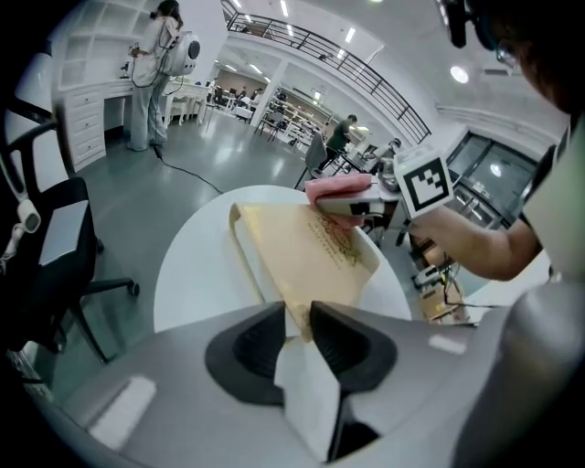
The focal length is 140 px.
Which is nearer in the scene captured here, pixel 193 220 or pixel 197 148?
pixel 193 220

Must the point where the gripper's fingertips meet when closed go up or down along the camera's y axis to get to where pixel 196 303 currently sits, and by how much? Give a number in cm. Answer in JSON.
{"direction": "down", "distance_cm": 2.3}

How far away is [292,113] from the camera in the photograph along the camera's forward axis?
12.579 feet

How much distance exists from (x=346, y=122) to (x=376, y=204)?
359.6 cm

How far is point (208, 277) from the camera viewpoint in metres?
0.146

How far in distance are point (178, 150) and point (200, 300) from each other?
2109mm

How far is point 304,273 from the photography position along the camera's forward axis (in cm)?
15.0

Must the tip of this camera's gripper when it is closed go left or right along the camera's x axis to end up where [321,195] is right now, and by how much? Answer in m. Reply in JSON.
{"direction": "right", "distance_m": 0.033}

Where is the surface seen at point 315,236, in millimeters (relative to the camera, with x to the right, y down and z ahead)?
(27, 5, 196)

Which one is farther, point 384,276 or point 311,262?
point 384,276

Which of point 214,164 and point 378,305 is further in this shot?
point 214,164

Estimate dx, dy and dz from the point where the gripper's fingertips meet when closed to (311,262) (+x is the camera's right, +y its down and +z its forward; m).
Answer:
(0.009, -0.018, 0.053)

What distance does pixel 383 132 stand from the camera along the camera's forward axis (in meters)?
3.747

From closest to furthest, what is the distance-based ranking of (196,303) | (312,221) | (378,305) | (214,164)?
1. (196,303)
2. (312,221)
3. (378,305)
4. (214,164)

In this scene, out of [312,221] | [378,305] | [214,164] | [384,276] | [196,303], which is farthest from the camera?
[214,164]

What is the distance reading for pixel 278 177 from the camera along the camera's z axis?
208.1 cm

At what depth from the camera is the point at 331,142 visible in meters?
2.890

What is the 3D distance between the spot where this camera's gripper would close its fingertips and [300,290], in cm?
3.1

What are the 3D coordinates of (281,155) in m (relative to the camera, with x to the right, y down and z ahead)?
(-0.360, -1.766, 2.891)

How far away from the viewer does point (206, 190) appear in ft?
3.771

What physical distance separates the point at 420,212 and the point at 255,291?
23.6cm

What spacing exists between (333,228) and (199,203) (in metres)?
1.227

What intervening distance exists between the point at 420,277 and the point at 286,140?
5434 mm

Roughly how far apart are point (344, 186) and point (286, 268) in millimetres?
149

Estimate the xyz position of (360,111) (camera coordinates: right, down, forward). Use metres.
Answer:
(2.189, -4.177, 3.573)

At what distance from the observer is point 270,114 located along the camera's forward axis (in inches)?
128.41

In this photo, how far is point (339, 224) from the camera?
244mm
